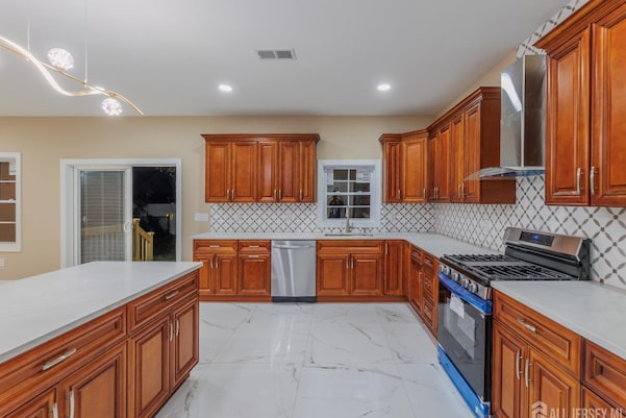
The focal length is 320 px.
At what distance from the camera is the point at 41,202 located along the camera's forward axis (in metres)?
4.99

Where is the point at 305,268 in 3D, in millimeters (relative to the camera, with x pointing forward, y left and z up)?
(4291, 101, -795)

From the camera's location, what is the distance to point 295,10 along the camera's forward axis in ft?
7.50

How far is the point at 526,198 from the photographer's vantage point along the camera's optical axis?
8.75 ft

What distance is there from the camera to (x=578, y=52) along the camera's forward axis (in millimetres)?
1679

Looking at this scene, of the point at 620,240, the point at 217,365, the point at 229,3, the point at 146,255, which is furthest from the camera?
the point at 146,255

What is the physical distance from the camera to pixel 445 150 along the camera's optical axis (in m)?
3.66

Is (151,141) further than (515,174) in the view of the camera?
Yes

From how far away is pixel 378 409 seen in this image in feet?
6.97

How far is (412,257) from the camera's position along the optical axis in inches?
154

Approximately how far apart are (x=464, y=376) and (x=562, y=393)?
917mm

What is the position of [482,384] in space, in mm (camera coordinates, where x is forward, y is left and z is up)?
(1950, -1024, -1058)

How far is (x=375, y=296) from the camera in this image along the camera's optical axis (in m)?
4.33

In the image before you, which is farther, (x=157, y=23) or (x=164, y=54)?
(x=164, y=54)

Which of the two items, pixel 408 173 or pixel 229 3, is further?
pixel 408 173

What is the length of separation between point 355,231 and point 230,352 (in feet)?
8.63

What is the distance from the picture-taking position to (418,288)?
3.69 meters

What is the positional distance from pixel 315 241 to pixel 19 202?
4.72 metres

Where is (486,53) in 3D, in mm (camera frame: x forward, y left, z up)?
(2954, -1579, 1411)

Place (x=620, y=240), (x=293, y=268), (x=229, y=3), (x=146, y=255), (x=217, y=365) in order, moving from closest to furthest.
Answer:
1. (x=620, y=240)
2. (x=229, y=3)
3. (x=217, y=365)
4. (x=293, y=268)
5. (x=146, y=255)

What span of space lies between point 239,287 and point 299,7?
10.9 feet

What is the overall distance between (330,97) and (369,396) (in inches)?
130

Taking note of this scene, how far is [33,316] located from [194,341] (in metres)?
1.29
